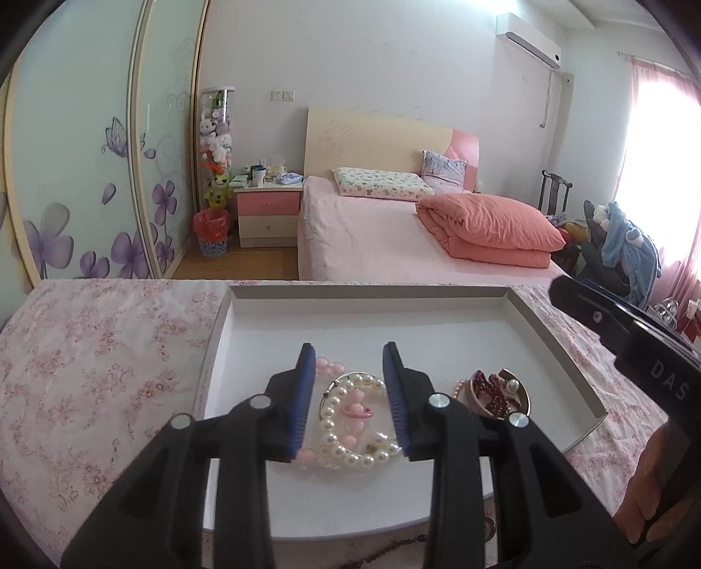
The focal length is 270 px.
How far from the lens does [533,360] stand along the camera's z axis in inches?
9.32

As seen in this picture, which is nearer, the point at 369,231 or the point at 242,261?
the point at 369,231

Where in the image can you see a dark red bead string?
[492, 391]

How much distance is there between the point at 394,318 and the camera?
0.892 feet

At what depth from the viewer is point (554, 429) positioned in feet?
0.538

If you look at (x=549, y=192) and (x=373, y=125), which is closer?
(x=373, y=125)

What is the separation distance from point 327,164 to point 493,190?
166.6 centimetres

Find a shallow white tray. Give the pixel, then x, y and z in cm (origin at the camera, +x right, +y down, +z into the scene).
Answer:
(557, 345), at (21.9, 6.3, 21.7)

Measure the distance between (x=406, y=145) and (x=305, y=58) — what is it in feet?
3.450

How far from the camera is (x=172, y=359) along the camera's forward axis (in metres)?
0.193

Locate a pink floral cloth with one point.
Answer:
[101,363]

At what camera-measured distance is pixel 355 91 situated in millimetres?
1638

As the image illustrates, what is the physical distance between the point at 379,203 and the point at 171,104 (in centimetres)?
149.3

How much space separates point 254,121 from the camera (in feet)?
5.360

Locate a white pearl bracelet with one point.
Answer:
[350, 420]

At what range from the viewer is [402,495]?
130mm

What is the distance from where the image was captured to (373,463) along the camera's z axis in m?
0.140

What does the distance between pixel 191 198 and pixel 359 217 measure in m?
1.365

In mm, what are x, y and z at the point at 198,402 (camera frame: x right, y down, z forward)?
(-95, 73, 139)

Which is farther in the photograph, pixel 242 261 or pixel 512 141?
pixel 512 141

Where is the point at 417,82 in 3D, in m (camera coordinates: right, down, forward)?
(0.537, -1.618, 1.636)
